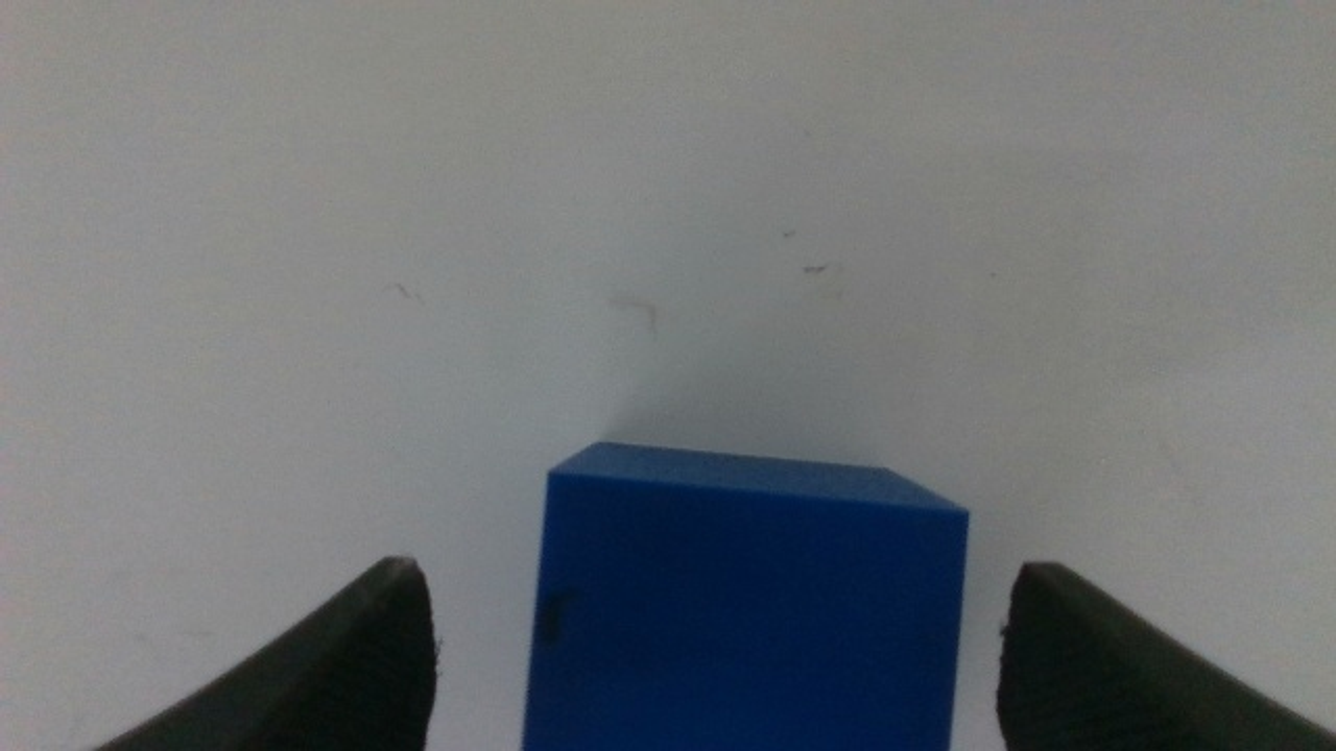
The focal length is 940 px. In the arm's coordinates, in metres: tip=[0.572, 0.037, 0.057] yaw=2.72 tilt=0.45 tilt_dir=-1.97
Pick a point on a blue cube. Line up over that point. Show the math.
Blue cube: pixel (754, 576)
Where the gripper would land: (712, 634)
Offset right in the picture ≈ 0.005 m
Offset up in the picture ≈ 0.008 m
Picture right, in the arm's axes = (cos(yaw), sin(yaw)) = (cos(2.72), sin(2.72)) = (-0.912, 0.409)
Picture up, in the arm's axes = (-sin(yaw), cos(yaw)) = (-0.409, -0.912)
Move = offset right * picture right + offset up * picture up = 0.005 * (-0.912, 0.409) + 0.008 * (-0.409, -0.912) = (-0.008, -0.005) m
New position = tip + move = (0.572, 0.037) + (-0.008, -0.005) = (0.564, 0.032) m
Length of the move = sqrt((-0.008)^2 + (-0.005)^2) = 0.009 m
Lined up to begin with (within 0.02 m)? 0.009 < 0.02, so yes
